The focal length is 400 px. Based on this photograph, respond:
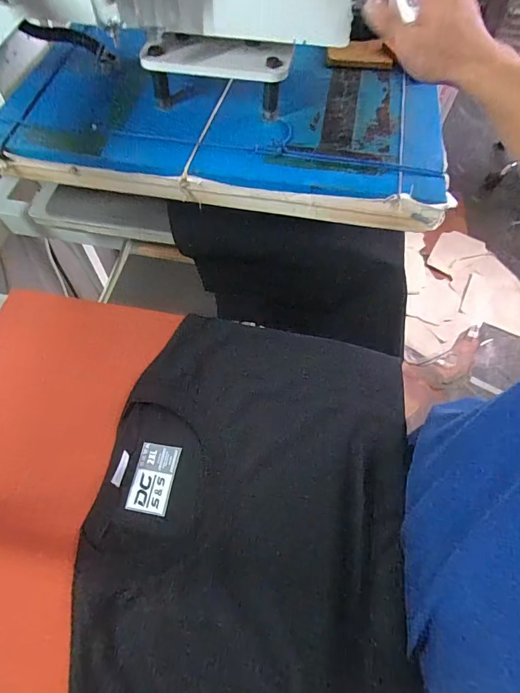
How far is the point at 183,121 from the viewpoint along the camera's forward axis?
1.658 ft

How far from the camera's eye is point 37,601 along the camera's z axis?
0.364m

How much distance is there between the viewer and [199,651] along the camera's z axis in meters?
0.348

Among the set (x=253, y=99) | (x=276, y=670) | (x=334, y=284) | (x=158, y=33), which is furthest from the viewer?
(x=334, y=284)

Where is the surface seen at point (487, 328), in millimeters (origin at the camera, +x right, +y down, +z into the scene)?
(895, -74, 1634)

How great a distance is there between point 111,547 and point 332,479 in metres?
0.234

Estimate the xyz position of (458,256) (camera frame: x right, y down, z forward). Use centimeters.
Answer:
(87.3, -40.5, 179.9)

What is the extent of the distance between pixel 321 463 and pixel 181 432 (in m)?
0.158

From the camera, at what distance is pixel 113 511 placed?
397mm

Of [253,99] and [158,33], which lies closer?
[158,33]

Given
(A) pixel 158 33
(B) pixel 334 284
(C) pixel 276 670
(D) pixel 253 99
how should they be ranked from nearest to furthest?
1. (C) pixel 276 670
2. (A) pixel 158 33
3. (D) pixel 253 99
4. (B) pixel 334 284

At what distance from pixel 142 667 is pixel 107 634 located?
0.040 meters

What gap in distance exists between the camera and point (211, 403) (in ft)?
1.509

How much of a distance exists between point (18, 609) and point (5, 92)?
0.677 meters

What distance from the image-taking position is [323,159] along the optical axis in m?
0.488

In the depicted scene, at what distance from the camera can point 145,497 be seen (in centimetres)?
40.7

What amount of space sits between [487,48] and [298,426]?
424mm

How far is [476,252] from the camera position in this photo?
72.47 inches

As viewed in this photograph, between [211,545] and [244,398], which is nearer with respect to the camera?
[211,545]

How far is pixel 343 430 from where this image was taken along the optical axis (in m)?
0.468

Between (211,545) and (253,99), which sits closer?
(211,545)

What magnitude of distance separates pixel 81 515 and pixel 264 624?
198mm

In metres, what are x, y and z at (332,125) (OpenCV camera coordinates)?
(0.095, -0.295, 0.521)
